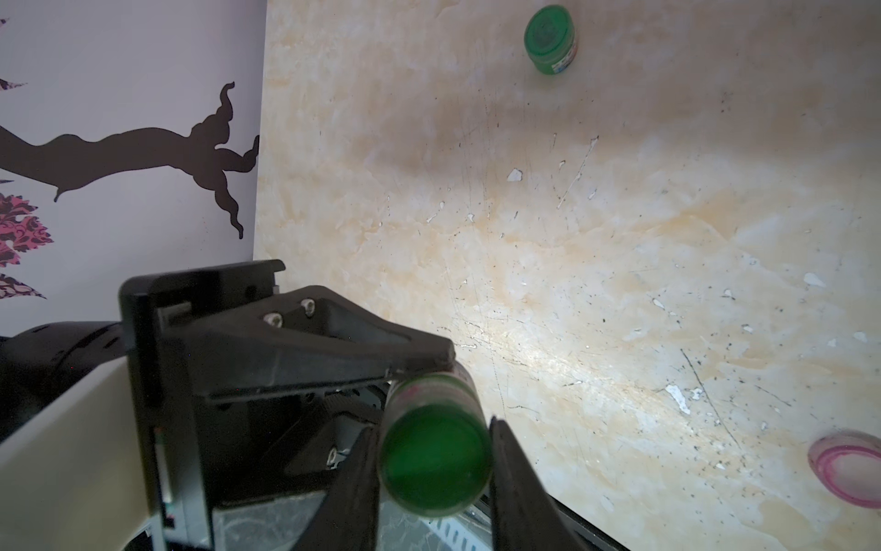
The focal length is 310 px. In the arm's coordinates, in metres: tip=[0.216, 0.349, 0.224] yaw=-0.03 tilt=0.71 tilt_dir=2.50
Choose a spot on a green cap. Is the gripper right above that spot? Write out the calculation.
Green cap: pixel (436, 454)
Spot straight below the gripper: (431, 441)
Offset right in the image ≈ 0.007 m
Offset up in the image ≈ 0.003 m
Image right, in the arm's axes = (cos(yaw), sin(yaw)) = (cos(-0.03), sin(-0.03)) = (1.000, -0.030)
Image up, in the arm's axes = (-sin(yaw), cos(yaw)) = (0.030, 1.000)
Move = offset right · image right + offset up · image up = 0.007 · (1.000, -0.030) + 0.003 · (0.030, 1.000) = (0.007, 0.003) m
New position = tip + move = (0.216, 0.349) + (0.007, 0.003) = (0.223, 0.352) m
Length of the move = √(0.007² + 0.003²) = 0.008 m
Lined up (within 0.02 m)? 0.008 < 0.02, so yes
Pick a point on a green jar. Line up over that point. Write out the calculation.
Green jar: pixel (549, 37)
Spot straight below the gripper: (431, 441)
Offset right in the image ≈ -0.016 m (measured parallel to the ground, though from here the point appears right of the landing spot)
Offset up in the image ≈ 0.197 m
Image right, in the arm's axes = (cos(yaw), sin(yaw)) = (cos(-0.03), sin(-0.03)) = (1.000, -0.030)
Image up, in the arm's axes = (-sin(yaw), cos(yaw)) = (0.030, 1.000)
Move = offset right · image right + offset up · image up = -0.016 · (1.000, -0.030) + 0.197 · (0.030, 1.000) = (-0.010, 0.197) m
New position = tip + move = (0.216, 0.349) + (-0.010, 0.197) = (0.206, 0.546) m
Length of the move = √((-0.010)² + 0.197²) = 0.197 m
Already lined up (within 0.02 m)? 0.197 ≥ 0.02, so no
